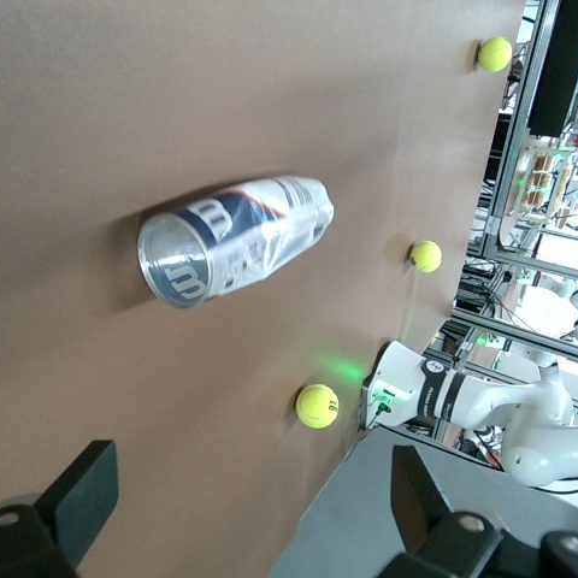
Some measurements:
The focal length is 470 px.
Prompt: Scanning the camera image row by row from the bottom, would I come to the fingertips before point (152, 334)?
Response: Yes.

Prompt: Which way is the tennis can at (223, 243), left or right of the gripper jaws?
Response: Hmm, left.

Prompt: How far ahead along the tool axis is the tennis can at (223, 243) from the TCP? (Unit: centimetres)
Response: Roughly 22.4 cm.

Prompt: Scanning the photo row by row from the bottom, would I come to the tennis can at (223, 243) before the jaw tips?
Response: No.

